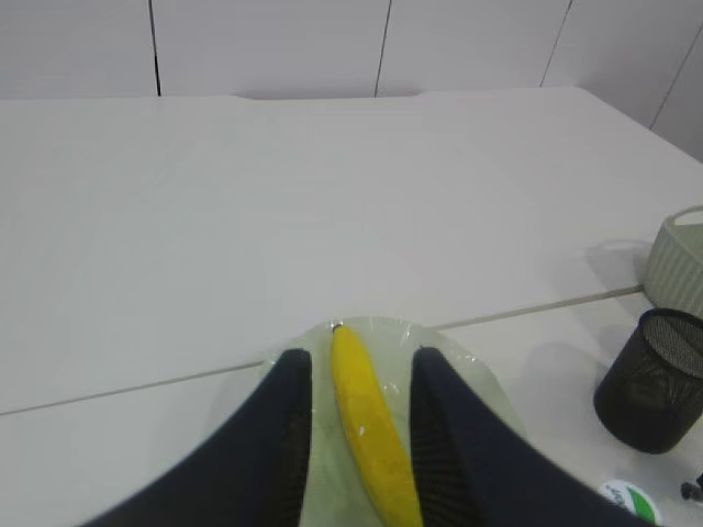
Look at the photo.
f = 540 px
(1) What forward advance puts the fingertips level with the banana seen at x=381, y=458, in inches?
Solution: 8.9 in in the pointing direction.
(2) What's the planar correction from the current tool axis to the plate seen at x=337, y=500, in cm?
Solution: The alignment correction needed for the plate seen at x=337, y=500 in gripper coordinates is 1.6 cm to the left and 26.4 cm down.
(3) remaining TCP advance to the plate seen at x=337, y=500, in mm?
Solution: Roughly 223 mm ahead of the tips.
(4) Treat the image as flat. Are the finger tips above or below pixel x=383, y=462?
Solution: In the image, the finger tips are above pixel x=383, y=462.
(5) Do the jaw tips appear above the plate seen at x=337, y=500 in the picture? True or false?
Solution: True.
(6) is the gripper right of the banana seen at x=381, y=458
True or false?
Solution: False.
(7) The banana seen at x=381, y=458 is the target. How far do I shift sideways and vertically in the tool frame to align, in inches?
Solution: Shift 0.7 in to the right and 8.9 in down.
